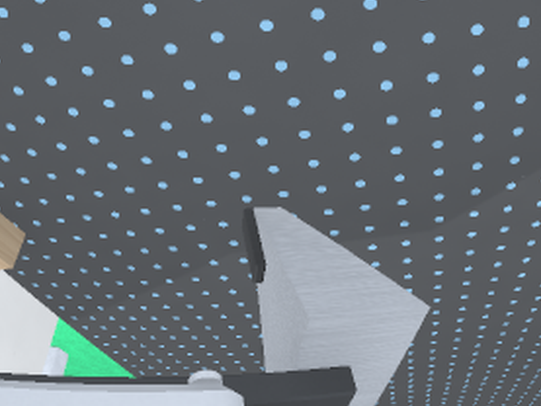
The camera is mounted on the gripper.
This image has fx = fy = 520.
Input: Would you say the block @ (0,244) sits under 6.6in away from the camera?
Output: No.
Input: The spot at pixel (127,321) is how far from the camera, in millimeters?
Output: 365mm.
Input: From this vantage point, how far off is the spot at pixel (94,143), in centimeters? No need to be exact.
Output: 21cm.
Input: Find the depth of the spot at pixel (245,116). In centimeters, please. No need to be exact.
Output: 20cm.
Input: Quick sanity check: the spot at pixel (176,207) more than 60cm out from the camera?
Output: No.
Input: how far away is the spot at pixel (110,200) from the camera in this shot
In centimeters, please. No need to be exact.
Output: 24cm.
